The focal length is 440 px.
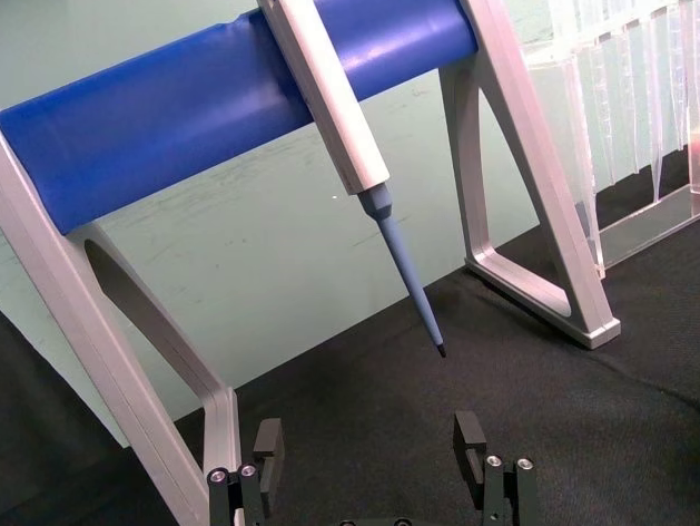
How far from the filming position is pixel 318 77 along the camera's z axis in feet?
0.71

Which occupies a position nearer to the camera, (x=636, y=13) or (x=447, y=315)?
(x=636, y=13)

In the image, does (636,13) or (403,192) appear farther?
(403,192)

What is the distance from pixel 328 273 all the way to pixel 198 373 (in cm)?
38.0

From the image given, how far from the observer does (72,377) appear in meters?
0.63

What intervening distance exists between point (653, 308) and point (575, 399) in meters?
0.10

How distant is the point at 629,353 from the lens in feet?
0.92

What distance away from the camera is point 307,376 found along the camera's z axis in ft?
1.30

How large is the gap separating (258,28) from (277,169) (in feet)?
1.39

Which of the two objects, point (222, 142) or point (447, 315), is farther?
point (447, 315)

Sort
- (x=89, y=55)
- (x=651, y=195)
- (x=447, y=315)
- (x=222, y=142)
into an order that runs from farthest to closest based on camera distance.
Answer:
1. (x=89, y=55)
2. (x=651, y=195)
3. (x=447, y=315)
4. (x=222, y=142)

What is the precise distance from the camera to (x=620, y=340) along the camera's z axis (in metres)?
0.29

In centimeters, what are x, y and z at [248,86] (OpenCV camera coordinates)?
(-5.6, -9.7, 24.0)

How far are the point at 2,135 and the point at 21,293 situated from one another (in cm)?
47.4

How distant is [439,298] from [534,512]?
11.90 inches

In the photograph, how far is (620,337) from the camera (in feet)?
0.96

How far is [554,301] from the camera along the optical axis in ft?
1.08

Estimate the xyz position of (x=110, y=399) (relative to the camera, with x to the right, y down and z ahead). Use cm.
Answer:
(-13.1, 7.4, 23.9)

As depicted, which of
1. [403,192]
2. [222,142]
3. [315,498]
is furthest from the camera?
[403,192]

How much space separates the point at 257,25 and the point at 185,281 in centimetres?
49.8

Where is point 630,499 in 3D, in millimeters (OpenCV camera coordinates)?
(134, 113, 208)

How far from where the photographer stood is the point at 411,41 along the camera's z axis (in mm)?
250

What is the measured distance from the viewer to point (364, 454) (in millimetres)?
294
